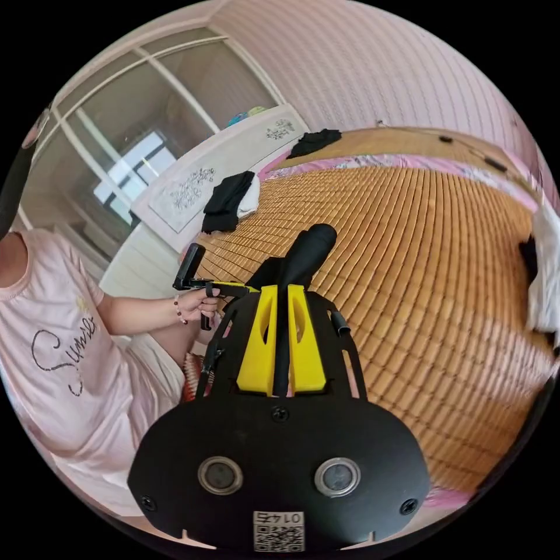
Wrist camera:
**Question:** How far away does pixel (x=261, y=148) sit from the point where this was shot in cm?
**Answer:** 124.7 cm.

**Question:** How far away does pixel (x=387, y=233) sit from the point where this was shot in cm?
**Answer:** 37.1 cm.

**Question:** How far away does pixel (x=370, y=219) sit from the point where this was shot in cm?
**Answer:** 42.7 cm.

**Question:** How far away does pixel (x=220, y=249) sit from the point where this was shot in cm?
**Answer:** 77.3 cm.

**Question:** How far away does pixel (x=355, y=182) sit from the point where this was shot in cm?
**Answer:** 56.9 cm.

